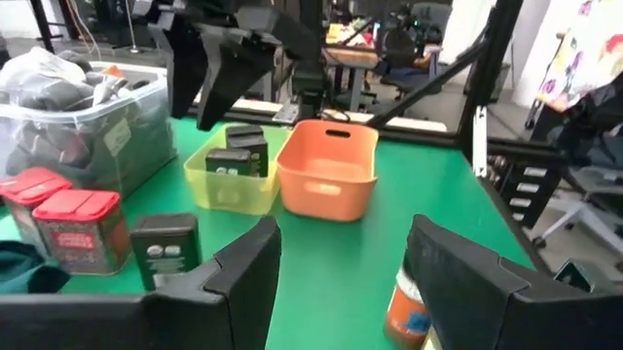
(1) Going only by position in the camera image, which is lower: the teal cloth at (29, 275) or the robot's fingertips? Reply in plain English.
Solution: The teal cloth at (29, 275) is lower in the camera image.
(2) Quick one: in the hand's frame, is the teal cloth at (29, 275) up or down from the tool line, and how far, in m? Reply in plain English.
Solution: The up/down offset of the teal cloth at (29, 275) from the tool axis, in the gripper frame, is 0.100 metres down.
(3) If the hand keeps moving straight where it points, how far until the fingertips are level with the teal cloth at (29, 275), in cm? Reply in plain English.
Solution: Ignoring sideways offset, the teal cloth at (29, 275) is ahead of the fingertips along the gripper's pointing direction by 10.6 centimetres.
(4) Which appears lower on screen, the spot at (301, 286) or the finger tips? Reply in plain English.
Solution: The spot at (301, 286) is lower in the image.
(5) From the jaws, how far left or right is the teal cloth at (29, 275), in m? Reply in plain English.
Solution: I need to move sideways to line up with the teal cloth at (29, 275), and the move is 0.233 metres to the left.
